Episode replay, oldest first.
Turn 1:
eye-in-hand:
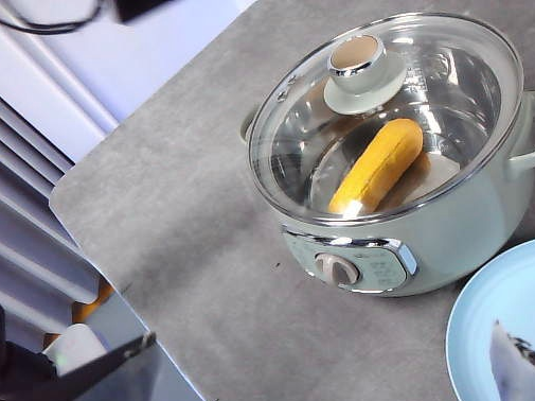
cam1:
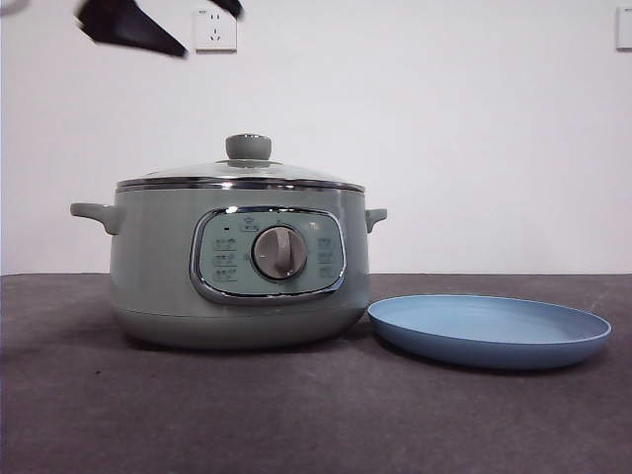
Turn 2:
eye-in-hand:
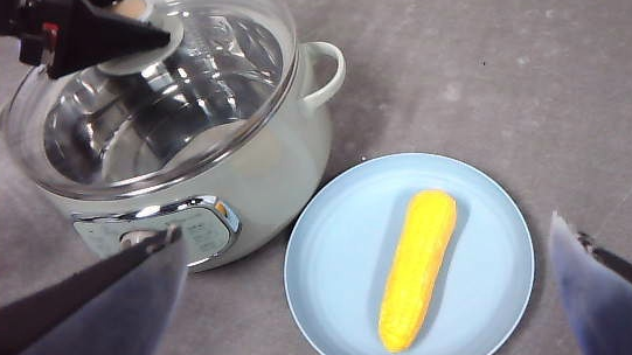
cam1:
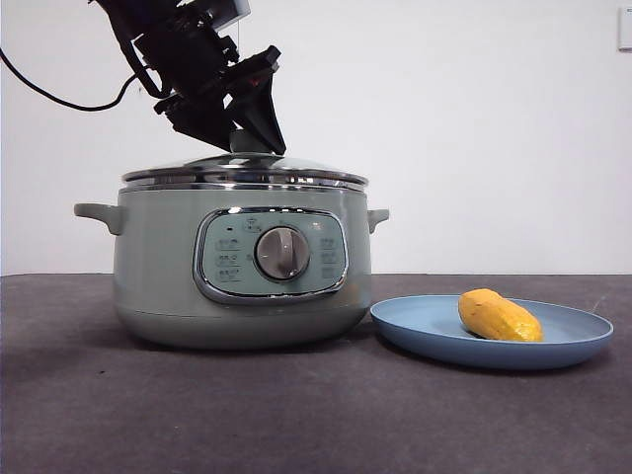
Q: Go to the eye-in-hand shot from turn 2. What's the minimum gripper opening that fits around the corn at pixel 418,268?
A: approx. 3.7cm
